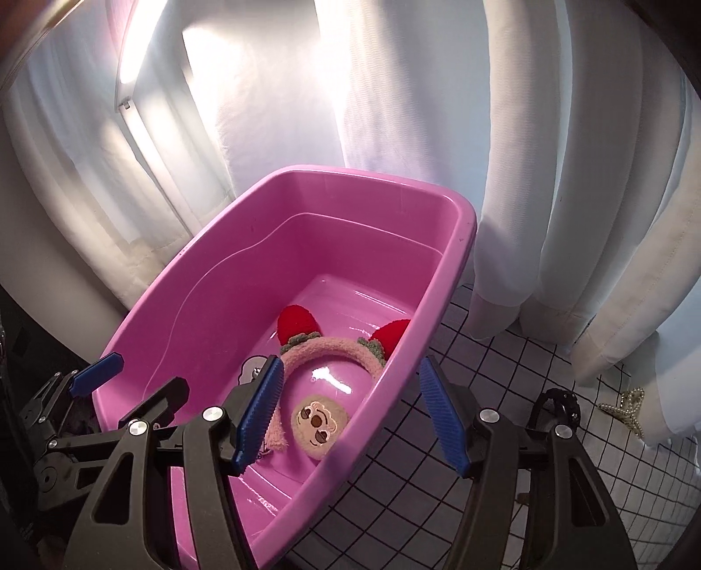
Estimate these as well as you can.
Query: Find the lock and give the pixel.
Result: no lock in this image
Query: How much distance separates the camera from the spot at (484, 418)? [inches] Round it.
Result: 3 inches
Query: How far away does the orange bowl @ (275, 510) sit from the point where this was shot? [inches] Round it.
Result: not found
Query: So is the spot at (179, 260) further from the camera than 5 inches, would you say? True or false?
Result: true
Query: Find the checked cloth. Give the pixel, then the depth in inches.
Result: (504, 351), 12 inches
